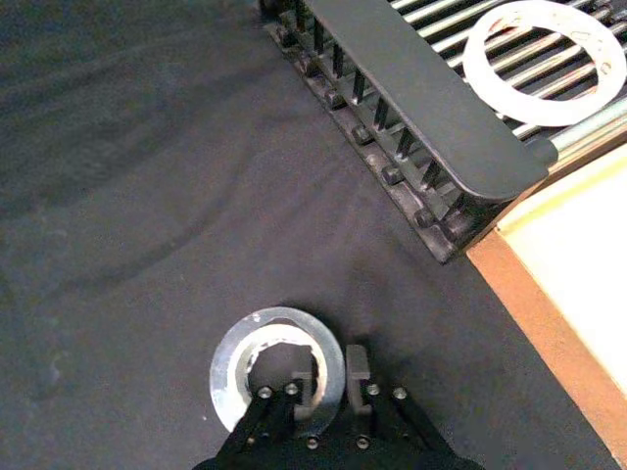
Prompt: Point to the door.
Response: not in this picture

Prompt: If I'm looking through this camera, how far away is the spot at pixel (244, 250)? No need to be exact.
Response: 21 cm

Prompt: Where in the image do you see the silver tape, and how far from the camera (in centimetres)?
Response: (230, 367), 17 cm

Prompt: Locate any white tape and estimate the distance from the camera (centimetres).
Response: (479, 61), 23 cm

